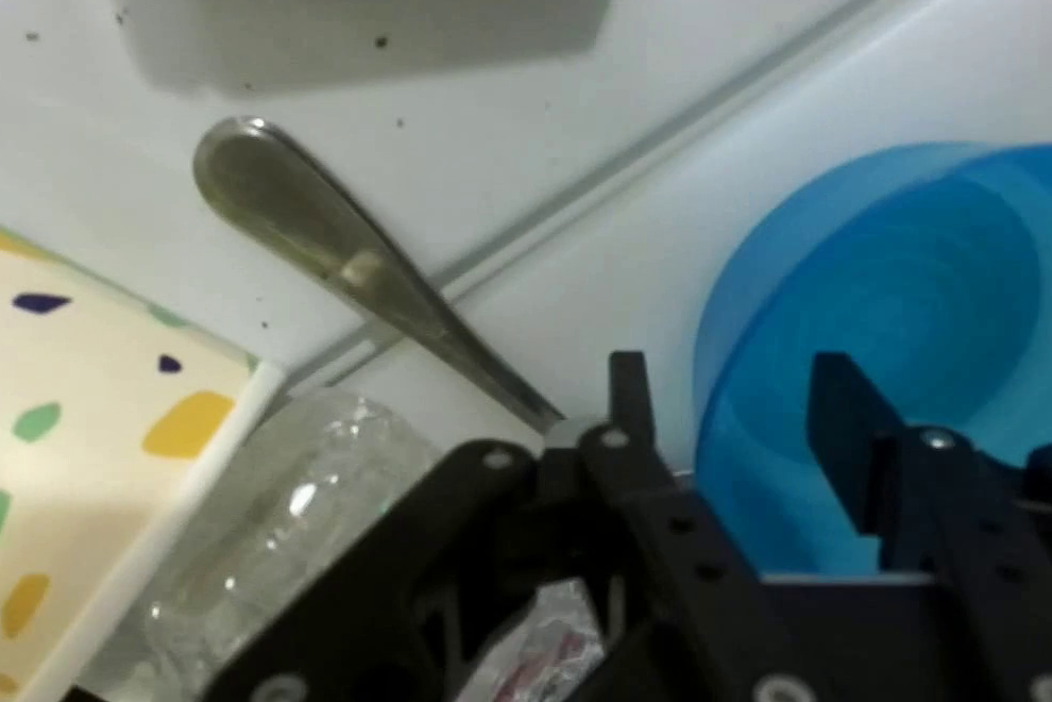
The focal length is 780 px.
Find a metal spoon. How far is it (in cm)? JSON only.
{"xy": [269, 189], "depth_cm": 17.3}
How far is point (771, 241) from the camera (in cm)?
18.6
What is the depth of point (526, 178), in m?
0.180
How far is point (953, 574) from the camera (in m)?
0.088
